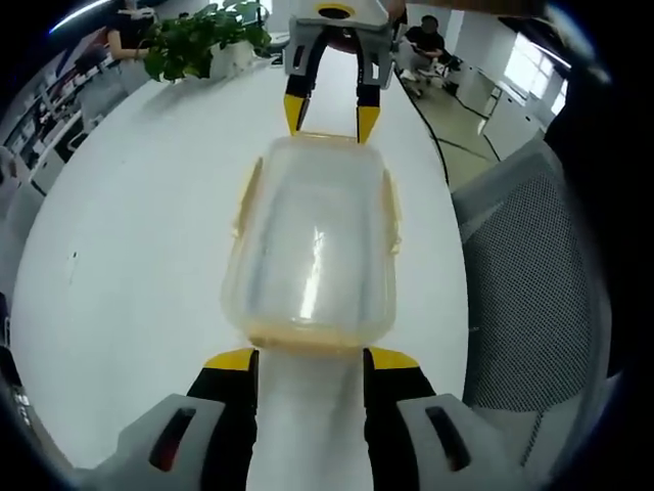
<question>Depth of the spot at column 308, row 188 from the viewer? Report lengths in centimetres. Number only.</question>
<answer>22.4</answer>
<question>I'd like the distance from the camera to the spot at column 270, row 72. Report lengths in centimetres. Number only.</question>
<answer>45.4</answer>
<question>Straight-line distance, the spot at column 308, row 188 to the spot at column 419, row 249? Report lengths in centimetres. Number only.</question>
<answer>14.0</answer>
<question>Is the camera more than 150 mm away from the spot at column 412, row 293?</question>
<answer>Yes.</answer>
